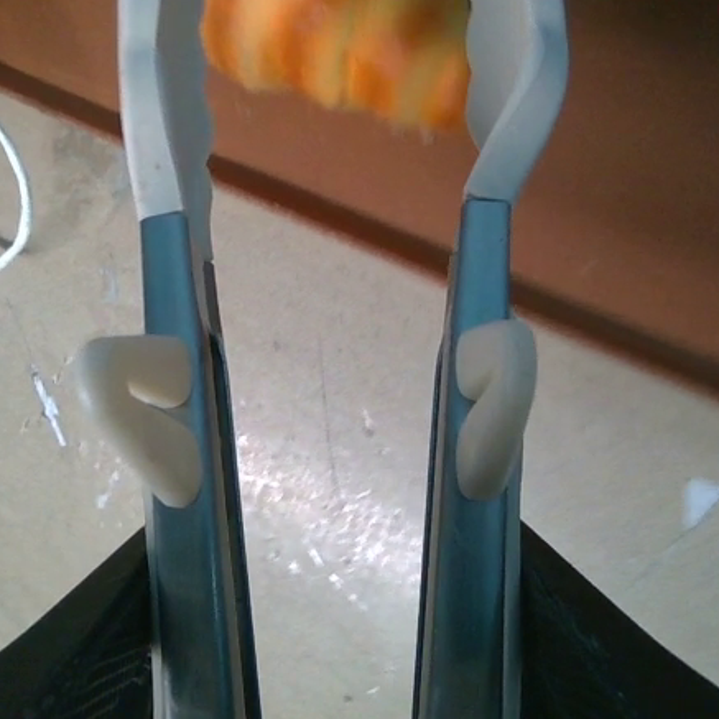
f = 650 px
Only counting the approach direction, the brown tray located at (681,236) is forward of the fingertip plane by 9.5 cm.
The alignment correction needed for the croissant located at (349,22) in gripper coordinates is 0.4 cm right and 6.6 cm up.
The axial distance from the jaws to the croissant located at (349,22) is 11.0 cm.
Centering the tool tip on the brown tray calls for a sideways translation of 9.3 cm right.
